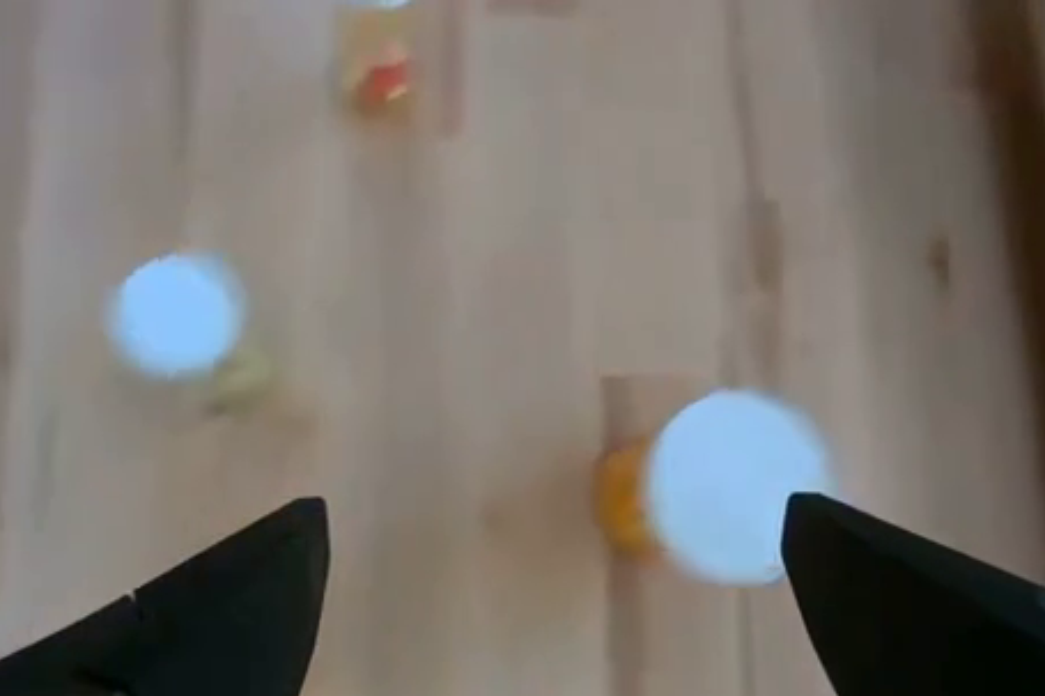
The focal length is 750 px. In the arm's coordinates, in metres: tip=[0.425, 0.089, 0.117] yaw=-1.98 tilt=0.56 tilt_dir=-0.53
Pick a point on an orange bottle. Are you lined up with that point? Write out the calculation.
Orange bottle: pixel (720, 488)
Spot straight below the gripper: (509, 546)
Error right in the image ≈ 0.043 m
Error up in the image ≈ 0.012 m
Image right, in the arm's axes = (cos(yaw), sin(yaw)) = (cos(-1.98), sin(-1.98)) = (-0.398, -0.917)
Image up, in the arm's axes = (-sin(yaw), cos(yaw)) = (0.917, -0.398)
Move = error right × image right + error up × image up = 0.043 × (-0.398, -0.917) + 0.012 × (0.917, -0.398) = (-0.006, -0.044) m
Target = tip + move = (0.425, 0.089) + (-0.006, -0.044) = (0.419, 0.045) m
Length of the move = √((-0.006)² + (-0.044)²) = 0.044 m
Lined up (within 0.02 m)? 0.044 ≥ 0.02, so no
